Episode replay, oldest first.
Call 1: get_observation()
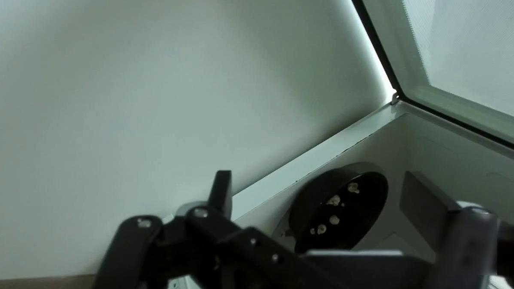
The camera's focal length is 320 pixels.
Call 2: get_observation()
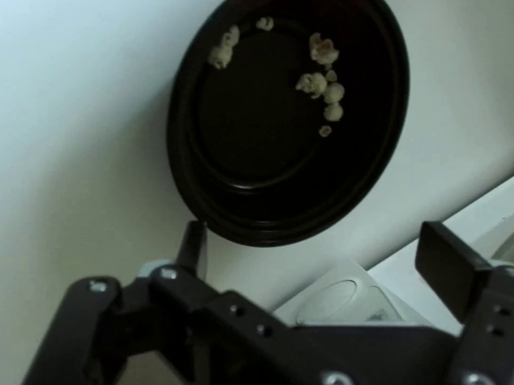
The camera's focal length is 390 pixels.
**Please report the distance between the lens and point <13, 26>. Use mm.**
212

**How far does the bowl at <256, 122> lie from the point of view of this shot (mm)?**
293

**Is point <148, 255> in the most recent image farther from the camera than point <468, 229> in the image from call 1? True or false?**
True.

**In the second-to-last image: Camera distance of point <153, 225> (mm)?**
106

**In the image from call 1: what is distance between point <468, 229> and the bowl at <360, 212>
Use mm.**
434

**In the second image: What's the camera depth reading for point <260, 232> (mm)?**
284

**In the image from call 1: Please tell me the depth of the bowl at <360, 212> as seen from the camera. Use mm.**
512

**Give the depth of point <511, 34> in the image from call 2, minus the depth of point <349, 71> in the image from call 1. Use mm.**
-82

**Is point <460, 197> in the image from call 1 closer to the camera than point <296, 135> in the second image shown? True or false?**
False.

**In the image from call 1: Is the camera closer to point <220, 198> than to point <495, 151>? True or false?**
True.

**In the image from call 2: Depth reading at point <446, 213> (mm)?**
480

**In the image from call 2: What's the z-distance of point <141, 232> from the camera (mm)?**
300

